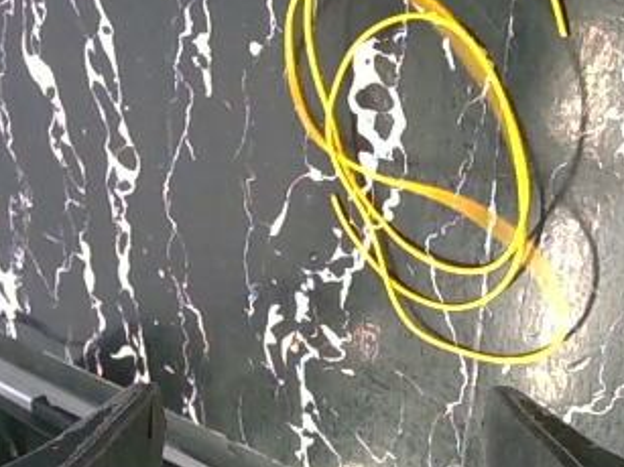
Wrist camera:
### So how far away from us is the spot at pixel column 297, row 59 in this picture? No need to be exact.
approximately 32 centimeters

### Does the spot at pixel column 612, row 374 lie farther from the camera than the spot at pixel column 92, row 195? (yes/no)
no

### How far off is the spot at pixel column 515, row 279 from whoever took this picture? No need to be exact.
approximately 28 centimeters

### Compute the norm of the vector from the spot at pixel column 151, row 380 to the spot at pixel column 312, row 110. No need to be exact.
approximately 19 centimeters

### Let me know the depth of the spot at pixel column 312, row 110. No need to be exact.
approximately 32 centimeters

### Can you tell if the spot at pixel column 151, row 380 is more than 80 centimeters away from the camera? (yes/no)
no

### what is distance of the spot at pixel column 90, row 1 to the camera
No need to be exact.
approximately 40 centimeters

### Distance, the spot at pixel column 90, row 1 to the spot at pixel column 297, row 59? No need to be exact.
approximately 13 centimeters

